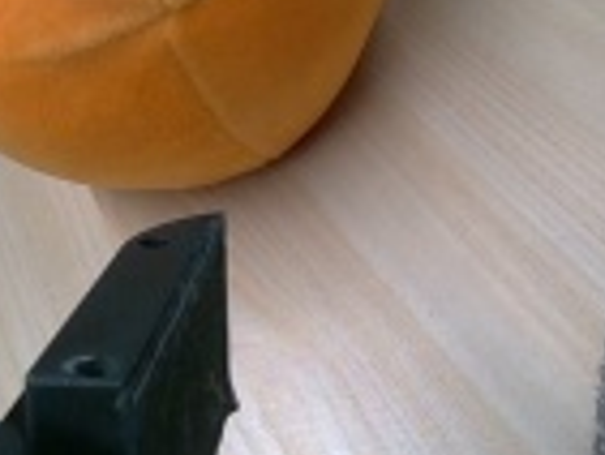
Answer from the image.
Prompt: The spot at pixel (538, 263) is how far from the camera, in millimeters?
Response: 193 mm

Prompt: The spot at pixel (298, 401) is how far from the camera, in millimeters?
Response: 202 mm

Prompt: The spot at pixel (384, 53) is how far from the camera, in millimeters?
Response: 247 mm

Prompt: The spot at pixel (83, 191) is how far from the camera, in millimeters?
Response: 272 mm

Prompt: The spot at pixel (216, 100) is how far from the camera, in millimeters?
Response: 202 mm

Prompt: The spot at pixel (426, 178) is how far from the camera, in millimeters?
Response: 218 mm

